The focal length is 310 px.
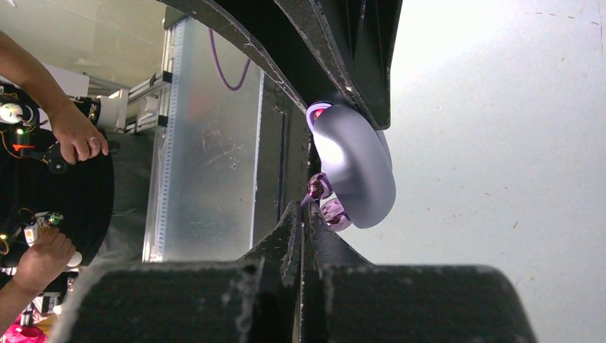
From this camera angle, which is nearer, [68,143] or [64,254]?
[68,143]

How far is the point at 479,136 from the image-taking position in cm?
32.4

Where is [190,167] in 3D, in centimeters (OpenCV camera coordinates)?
(-26.6, -1.2, 70.8)

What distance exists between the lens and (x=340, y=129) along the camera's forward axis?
131mm

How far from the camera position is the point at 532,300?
280 millimetres

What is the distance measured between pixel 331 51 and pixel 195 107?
0.670 m

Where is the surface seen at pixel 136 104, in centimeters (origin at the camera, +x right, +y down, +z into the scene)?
(-52.4, -21.2, 94.7)

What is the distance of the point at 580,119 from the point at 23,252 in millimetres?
1047

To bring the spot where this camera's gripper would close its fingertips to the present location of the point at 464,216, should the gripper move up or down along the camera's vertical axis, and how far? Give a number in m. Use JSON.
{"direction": "down", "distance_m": 0.030}

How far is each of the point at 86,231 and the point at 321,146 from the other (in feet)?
3.016

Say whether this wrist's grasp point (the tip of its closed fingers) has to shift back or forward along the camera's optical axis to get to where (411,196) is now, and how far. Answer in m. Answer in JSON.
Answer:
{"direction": "forward", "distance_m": 0.216}

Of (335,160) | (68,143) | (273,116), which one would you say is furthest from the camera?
(68,143)

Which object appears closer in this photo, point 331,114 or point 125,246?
point 331,114

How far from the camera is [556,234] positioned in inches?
10.77

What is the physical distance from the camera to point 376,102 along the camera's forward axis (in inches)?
5.68

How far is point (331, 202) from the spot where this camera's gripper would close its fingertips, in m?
0.014

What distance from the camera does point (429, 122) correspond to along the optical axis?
36.0 centimetres

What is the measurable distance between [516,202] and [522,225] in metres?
0.022

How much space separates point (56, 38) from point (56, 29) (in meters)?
0.068

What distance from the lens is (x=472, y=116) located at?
0.330m

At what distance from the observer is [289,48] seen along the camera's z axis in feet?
0.477

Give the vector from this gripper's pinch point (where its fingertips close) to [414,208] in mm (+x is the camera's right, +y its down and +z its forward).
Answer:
(129, 25, 212)

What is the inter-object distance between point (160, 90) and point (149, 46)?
1.143 m

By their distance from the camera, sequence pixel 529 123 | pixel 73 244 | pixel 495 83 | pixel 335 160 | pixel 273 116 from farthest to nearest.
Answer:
1. pixel 73 244
2. pixel 273 116
3. pixel 495 83
4. pixel 529 123
5. pixel 335 160

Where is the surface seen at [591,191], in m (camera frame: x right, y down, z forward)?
(0.246, 0.016, 0.262)

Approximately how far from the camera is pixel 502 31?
12.54 inches

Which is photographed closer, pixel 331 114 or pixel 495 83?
pixel 331 114
